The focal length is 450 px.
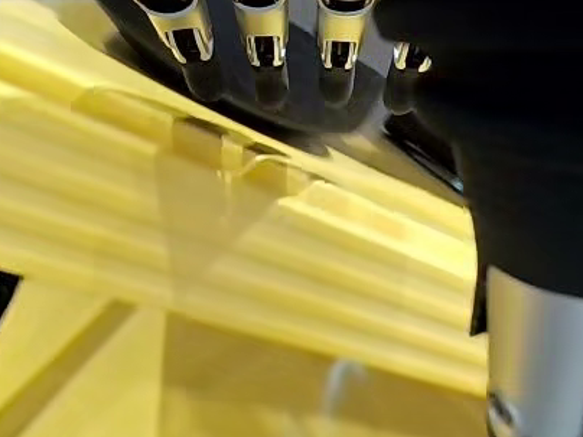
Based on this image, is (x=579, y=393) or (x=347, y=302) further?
(x=347, y=302)

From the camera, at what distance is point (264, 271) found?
0.426 ft

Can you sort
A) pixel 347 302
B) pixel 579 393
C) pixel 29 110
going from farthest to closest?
pixel 347 302, pixel 29 110, pixel 579 393

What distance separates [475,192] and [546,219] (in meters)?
0.010

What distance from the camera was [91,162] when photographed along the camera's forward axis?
0.364 ft

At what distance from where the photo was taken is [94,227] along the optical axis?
0.113 metres

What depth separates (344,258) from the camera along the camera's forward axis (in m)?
0.137

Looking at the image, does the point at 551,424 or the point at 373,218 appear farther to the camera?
the point at 373,218

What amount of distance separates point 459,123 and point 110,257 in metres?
0.091

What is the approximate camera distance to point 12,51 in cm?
13.7

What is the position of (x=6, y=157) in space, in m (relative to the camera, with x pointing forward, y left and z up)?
(0.104, 0.066, 0.014)

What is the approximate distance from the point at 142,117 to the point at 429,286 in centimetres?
10.2

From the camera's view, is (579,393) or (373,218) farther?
(373,218)

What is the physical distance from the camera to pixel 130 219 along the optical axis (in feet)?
0.379

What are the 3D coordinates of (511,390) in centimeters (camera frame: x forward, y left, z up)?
(7.8, -3.8, -3.0)

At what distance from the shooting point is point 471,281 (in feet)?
0.502

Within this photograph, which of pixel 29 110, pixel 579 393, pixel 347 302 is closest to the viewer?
pixel 579 393

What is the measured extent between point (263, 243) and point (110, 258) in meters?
0.041

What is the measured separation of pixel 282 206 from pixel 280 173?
1.1cm

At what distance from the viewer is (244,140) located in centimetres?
17.9

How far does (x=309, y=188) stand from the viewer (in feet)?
0.459

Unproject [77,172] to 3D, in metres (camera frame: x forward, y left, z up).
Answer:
(0.110, 0.052, 0.011)
